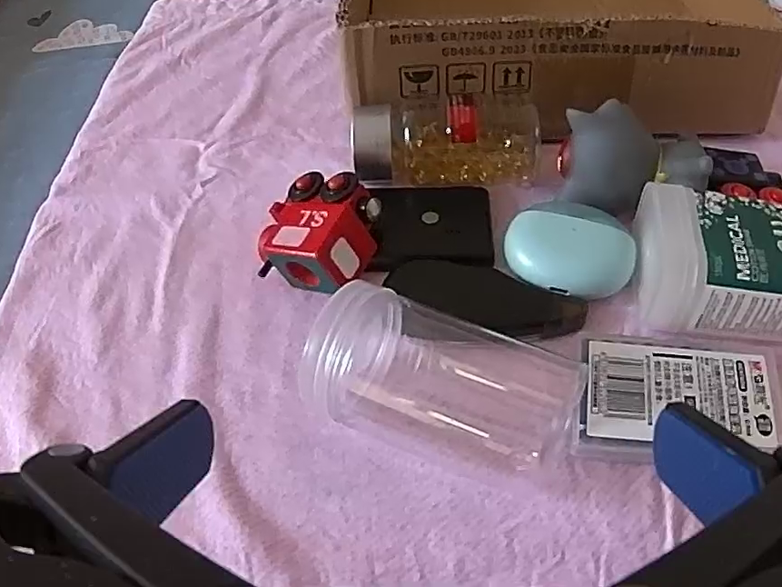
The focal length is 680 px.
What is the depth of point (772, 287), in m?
0.249
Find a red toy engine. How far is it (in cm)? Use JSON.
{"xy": [318, 241], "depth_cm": 27.5}
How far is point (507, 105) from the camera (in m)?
0.325
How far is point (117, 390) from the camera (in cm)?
26.3
